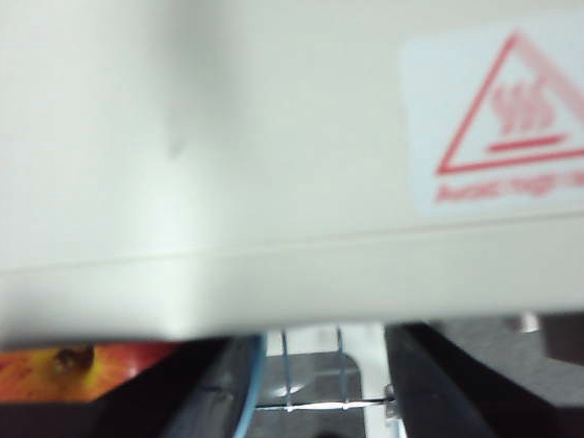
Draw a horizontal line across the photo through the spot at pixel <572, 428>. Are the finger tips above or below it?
Above.
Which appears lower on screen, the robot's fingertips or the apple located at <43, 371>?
The apple located at <43, 371>.
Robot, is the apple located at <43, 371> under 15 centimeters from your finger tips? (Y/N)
Y.
